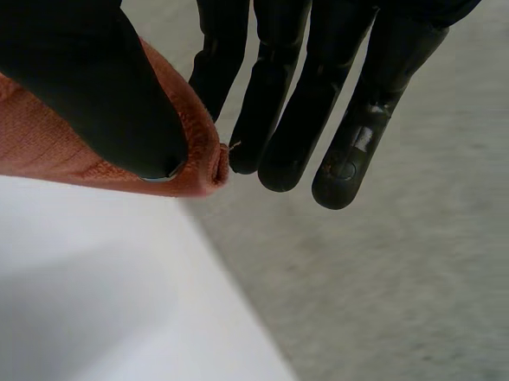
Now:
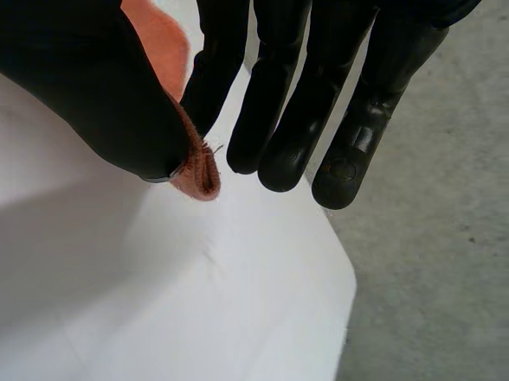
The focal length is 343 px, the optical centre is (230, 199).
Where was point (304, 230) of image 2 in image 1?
[249, 375]
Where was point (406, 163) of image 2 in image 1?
[347, 281]
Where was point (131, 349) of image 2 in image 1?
out of view
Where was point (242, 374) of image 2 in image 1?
out of view
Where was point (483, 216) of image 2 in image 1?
[432, 332]
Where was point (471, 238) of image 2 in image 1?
[426, 357]
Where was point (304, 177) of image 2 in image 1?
[244, 302]
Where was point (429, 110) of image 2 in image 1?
[360, 226]
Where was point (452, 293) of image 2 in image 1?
out of view
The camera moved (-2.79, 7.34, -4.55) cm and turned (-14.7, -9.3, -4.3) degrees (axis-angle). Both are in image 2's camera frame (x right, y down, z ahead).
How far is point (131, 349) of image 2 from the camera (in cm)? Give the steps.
Match in image 1: out of view, so can't triangulate
Depth by eye ≈ 24.0 cm
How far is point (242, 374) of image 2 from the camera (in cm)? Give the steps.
Match in image 1: out of view, so can't triangulate
Depth by eye ≈ 31.6 cm
